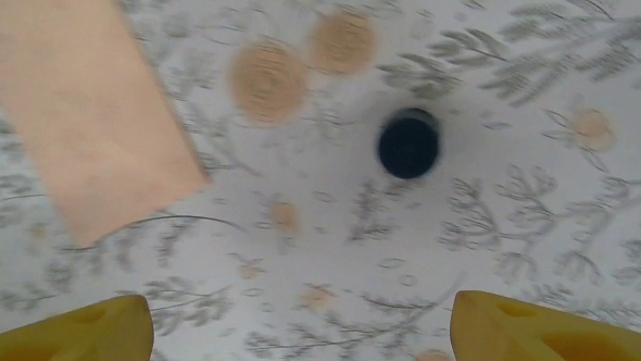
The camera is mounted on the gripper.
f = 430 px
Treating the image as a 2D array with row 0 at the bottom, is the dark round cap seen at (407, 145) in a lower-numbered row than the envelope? Yes
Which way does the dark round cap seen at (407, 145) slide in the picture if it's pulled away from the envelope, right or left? Right
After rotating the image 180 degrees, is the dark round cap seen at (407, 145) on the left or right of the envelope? Left
